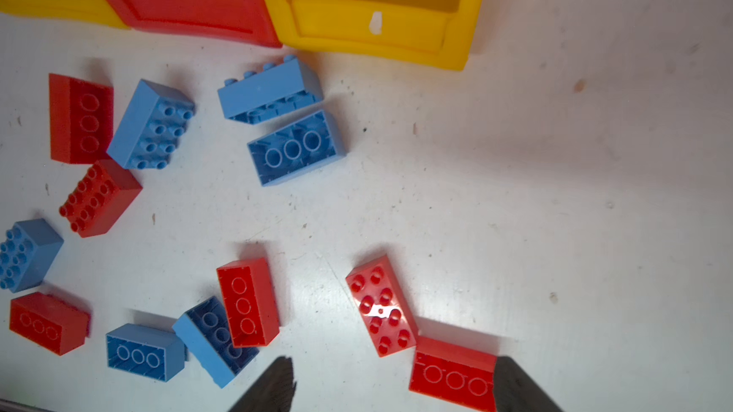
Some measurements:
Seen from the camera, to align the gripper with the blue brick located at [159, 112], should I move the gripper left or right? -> left
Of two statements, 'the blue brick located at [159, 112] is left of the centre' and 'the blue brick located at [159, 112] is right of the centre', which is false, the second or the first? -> the second
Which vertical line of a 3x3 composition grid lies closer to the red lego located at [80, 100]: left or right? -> left
